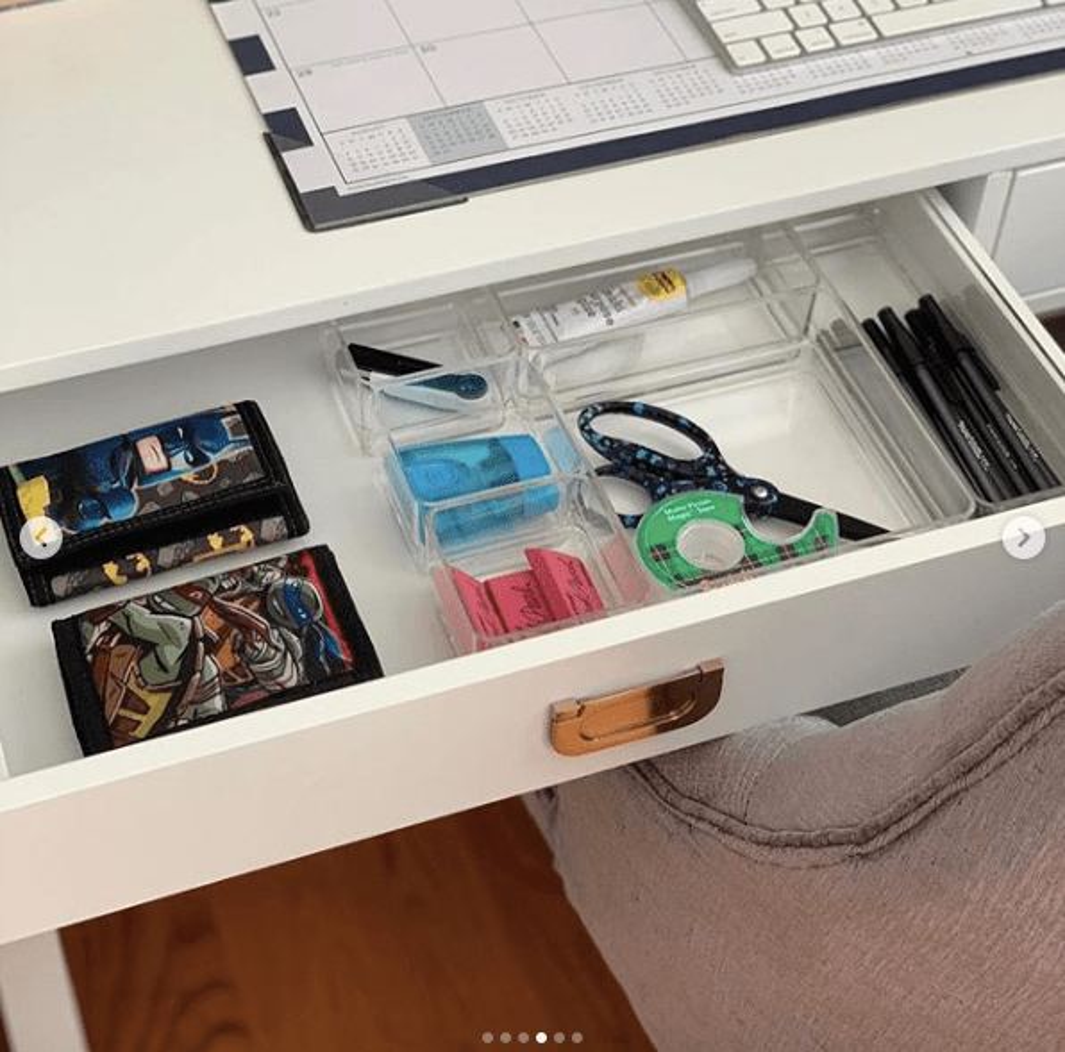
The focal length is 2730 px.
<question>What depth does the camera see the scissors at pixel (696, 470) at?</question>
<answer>Approximately 117.3 centimeters</answer>
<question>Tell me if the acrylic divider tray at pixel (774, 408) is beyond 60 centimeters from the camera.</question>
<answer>Yes</answer>
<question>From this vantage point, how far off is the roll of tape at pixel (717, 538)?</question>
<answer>Approximately 114.9 centimeters</answer>
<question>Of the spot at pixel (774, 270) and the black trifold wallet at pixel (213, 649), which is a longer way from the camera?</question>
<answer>The spot at pixel (774, 270)</answer>
